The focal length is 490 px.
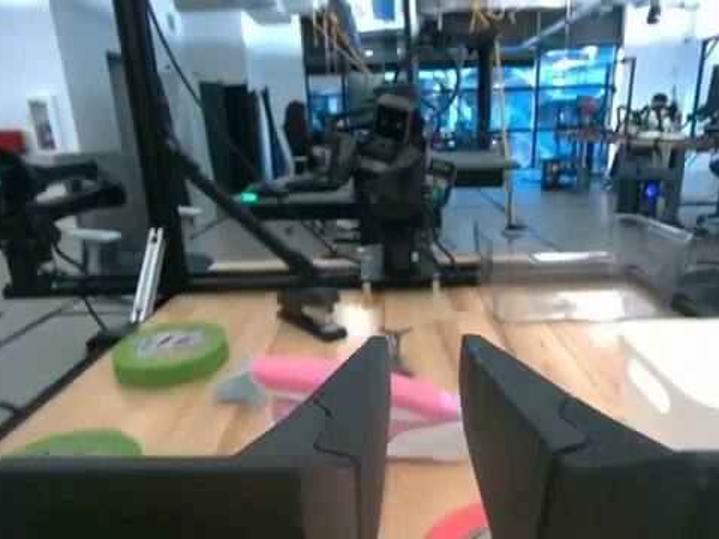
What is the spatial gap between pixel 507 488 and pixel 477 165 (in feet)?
4.11

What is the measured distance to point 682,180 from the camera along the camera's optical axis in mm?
4671

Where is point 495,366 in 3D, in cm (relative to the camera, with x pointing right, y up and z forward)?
(2.4, -1.7, 8.6)

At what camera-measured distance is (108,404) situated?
0.48 m

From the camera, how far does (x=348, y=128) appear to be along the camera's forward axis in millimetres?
595

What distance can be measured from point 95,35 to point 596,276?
4897mm

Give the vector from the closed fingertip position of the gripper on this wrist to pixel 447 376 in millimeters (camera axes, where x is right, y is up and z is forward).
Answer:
(75, -91, 389)

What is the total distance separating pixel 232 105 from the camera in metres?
4.65

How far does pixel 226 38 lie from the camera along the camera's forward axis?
15.655 feet

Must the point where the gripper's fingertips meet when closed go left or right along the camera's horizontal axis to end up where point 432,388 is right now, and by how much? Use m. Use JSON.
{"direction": "right", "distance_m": 0.042}

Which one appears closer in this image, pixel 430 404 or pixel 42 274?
pixel 430 404

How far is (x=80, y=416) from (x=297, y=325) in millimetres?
263

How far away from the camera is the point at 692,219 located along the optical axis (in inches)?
171.12

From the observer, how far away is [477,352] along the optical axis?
3.67 inches

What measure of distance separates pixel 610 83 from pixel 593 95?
0.605 feet

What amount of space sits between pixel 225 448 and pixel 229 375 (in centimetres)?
12.8

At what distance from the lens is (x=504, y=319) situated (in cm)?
63.0

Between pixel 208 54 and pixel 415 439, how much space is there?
5193 mm

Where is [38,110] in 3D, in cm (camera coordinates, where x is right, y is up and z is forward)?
(-262.1, 130.4, 406.8)

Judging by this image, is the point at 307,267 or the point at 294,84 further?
the point at 294,84

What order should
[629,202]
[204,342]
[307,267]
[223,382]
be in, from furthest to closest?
[629,202], [307,267], [204,342], [223,382]

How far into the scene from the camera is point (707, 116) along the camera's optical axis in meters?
3.90

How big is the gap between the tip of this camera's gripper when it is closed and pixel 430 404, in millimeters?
269

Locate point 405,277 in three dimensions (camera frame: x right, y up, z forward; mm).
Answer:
(71, -13, 747)

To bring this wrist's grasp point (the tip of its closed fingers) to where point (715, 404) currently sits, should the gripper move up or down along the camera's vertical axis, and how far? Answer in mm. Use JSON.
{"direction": "down", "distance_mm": 65}

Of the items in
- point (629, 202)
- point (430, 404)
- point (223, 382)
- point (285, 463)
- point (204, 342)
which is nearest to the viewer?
point (285, 463)
